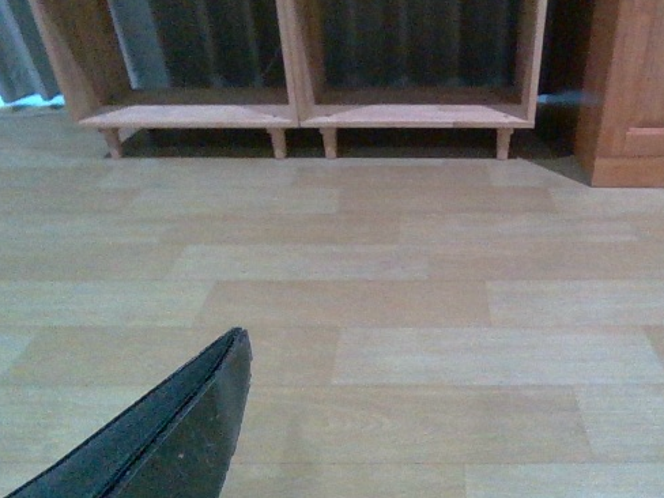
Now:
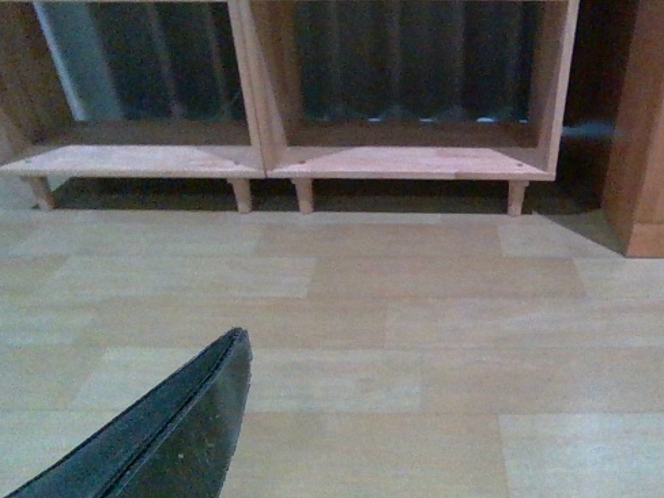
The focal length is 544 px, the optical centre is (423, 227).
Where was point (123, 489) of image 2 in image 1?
on the gripper
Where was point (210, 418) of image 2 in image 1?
on the gripper
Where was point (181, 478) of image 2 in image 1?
on the gripper
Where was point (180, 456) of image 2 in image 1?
on the gripper
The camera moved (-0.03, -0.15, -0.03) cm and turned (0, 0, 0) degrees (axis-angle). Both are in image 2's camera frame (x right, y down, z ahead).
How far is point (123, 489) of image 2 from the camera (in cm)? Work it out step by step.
Match in image 1: it moves with the camera, so can't triangulate
Estimated depth ≈ 6.5 cm
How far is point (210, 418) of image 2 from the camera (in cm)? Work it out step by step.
Match in image 1: it moves with the camera, so can't triangulate
Estimated depth ≈ 8.4 cm
